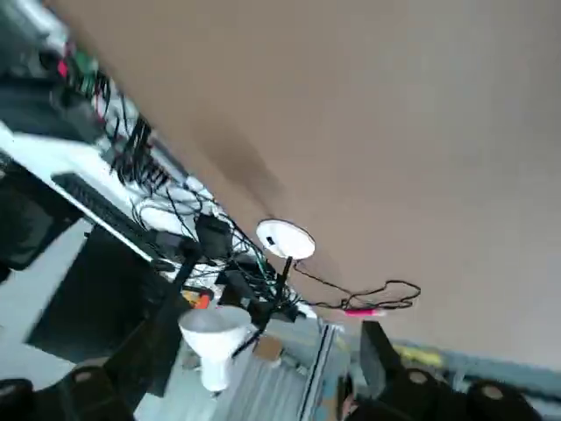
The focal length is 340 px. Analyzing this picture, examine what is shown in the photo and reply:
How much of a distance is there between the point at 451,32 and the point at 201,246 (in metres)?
0.765

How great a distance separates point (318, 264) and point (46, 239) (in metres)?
1.956

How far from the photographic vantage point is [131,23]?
45.4 centimetres

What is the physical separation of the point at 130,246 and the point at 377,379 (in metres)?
1.214

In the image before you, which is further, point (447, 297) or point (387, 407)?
point (447, 297)

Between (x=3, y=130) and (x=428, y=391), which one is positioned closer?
(x=428, y=391)

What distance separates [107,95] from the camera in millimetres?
598

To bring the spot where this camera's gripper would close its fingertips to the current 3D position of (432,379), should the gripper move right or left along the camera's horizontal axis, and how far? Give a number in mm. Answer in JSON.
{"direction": "right", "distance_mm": 51}

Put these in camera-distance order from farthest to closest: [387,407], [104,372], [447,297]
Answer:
[447,297] → [104,372] → [387,407]

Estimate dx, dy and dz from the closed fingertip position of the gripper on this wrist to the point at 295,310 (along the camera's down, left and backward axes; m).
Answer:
(0.267, -0.055, -0.985)

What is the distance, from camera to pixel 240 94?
1.589 ft

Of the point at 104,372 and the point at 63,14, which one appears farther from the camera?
the point at 63,14

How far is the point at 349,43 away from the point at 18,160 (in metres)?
1.072

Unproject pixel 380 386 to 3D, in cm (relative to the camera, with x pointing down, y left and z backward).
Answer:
(5.4, -3.1, -10.8)

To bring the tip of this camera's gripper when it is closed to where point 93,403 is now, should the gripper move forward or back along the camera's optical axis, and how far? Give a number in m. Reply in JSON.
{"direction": "back", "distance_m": 0.077}

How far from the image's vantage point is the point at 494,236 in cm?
52.3

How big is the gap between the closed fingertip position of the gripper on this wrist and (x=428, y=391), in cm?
8.2

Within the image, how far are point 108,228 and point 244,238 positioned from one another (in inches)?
21.26

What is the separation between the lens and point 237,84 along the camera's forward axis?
472mm

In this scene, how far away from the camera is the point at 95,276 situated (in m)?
1.101

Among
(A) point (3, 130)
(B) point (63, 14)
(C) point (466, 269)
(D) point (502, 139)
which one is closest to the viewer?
(D) point (502, 139)

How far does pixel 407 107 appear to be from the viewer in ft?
1.331

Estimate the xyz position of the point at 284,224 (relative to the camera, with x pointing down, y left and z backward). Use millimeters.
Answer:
(18, -5, -714)

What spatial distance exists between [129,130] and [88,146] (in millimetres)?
200

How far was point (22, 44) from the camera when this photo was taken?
52.5cm

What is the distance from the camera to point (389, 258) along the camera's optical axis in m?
0.685

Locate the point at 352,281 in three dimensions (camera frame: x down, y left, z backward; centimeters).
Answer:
(16.3, -17.3, -83.1)
